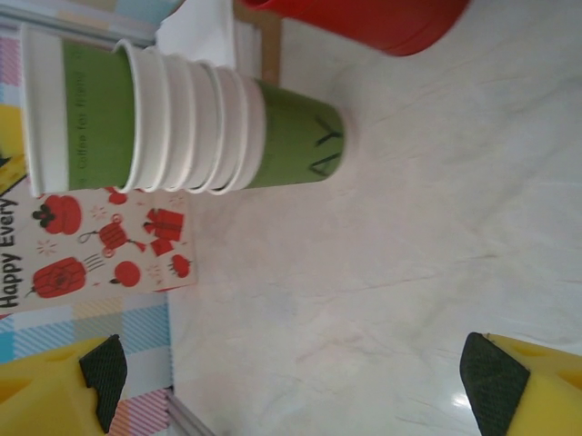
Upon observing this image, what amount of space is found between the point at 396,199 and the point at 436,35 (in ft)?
0.36

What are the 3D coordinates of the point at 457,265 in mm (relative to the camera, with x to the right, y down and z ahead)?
(109, 30, 226)

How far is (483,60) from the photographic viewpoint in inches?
8.18

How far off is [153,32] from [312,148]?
2.117ft

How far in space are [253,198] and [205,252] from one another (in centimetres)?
16.8

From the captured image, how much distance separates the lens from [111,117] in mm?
177

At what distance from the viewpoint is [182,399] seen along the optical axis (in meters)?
0.67

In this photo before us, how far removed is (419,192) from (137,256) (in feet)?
1.41

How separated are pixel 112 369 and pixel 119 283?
0.47 m

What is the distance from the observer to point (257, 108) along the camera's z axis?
22.3cm

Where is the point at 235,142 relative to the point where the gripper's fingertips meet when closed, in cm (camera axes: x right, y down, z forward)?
(-3.2, -8.2, 12.4)

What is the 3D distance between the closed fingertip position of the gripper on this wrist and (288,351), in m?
0.31

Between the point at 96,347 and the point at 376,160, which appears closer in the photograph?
the point at 96,347

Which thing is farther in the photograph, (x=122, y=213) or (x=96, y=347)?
(x=122, y=213)

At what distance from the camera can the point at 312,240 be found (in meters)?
0.34

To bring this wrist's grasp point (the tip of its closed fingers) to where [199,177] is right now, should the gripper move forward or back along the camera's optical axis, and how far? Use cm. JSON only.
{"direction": "forward", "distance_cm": 12.8}

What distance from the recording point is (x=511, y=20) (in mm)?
195

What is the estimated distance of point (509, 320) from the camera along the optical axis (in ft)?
0.66

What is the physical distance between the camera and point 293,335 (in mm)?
371

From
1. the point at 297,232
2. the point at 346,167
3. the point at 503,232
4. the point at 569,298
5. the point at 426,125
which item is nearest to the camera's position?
the point at 569,298

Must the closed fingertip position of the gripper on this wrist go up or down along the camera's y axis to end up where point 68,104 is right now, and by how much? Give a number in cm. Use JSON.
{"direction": "up", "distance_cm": 8.8}

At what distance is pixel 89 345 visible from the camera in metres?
0.08

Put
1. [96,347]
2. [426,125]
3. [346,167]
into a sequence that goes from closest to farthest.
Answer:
[96,347] < [426,125] < [346,167]

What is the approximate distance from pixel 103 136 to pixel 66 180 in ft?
0.09

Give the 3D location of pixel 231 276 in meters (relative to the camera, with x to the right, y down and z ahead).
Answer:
(-0.074, 0.077, 0.479)

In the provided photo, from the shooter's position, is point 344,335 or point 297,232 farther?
point 297,232

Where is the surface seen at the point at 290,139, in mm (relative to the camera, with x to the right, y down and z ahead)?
(3, -54, 243)
